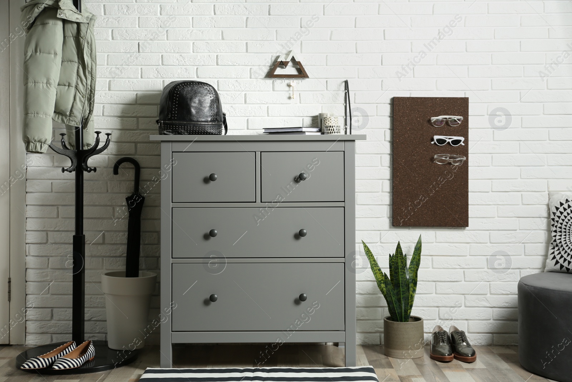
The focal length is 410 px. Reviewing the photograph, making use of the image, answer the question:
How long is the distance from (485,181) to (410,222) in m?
0.54

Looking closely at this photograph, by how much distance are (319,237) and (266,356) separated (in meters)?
0.80

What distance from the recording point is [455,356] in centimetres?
229

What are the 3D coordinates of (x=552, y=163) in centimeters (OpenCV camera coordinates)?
(166, -17, 255)

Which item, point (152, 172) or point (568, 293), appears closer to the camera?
point (568, 293)

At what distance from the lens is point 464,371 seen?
213cm

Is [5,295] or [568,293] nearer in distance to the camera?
[568,293]

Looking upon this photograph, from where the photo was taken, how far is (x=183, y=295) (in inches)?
80.8

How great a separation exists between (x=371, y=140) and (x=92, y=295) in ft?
6.54

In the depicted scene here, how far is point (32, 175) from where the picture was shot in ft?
8.32

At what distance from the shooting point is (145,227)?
2.56m

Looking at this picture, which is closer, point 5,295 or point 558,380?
point 558,380

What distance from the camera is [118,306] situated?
232 centimetres

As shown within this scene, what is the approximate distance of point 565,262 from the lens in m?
2.38

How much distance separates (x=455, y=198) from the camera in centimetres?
255

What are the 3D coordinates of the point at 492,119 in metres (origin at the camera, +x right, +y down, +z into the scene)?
(1.29, -0.44, 2.56)

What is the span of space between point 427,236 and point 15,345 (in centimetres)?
264

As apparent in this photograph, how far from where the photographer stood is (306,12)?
2561 millimetres

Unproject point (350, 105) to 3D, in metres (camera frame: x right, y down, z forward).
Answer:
(0.39, -0.52, 2.52)

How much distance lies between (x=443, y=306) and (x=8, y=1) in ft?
10.7

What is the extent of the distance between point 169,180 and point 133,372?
1.01 meters
